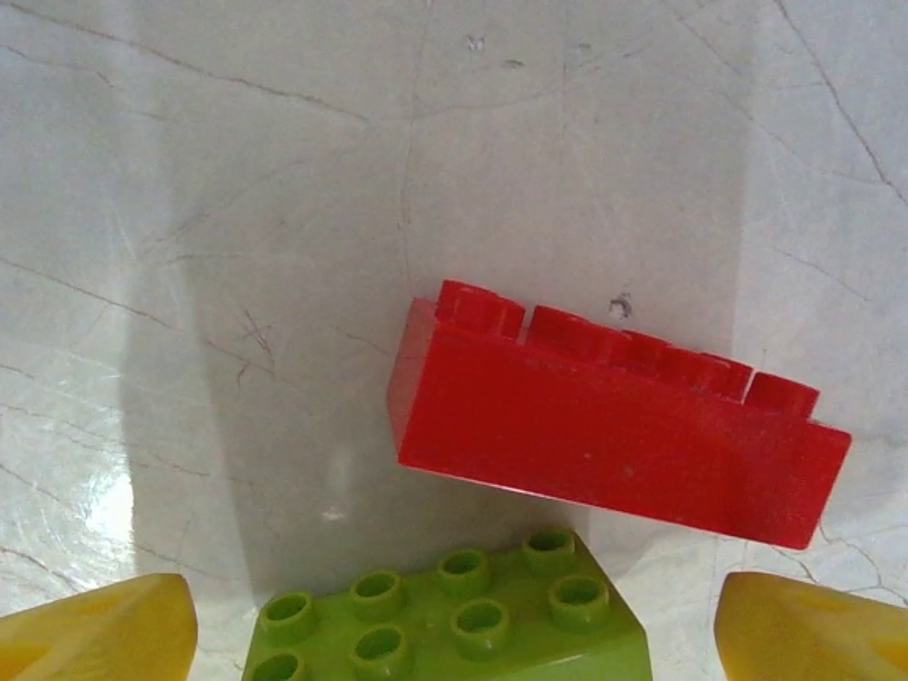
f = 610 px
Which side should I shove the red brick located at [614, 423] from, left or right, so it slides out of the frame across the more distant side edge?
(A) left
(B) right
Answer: B
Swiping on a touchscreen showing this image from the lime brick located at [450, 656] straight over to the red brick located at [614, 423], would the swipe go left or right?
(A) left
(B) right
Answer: B
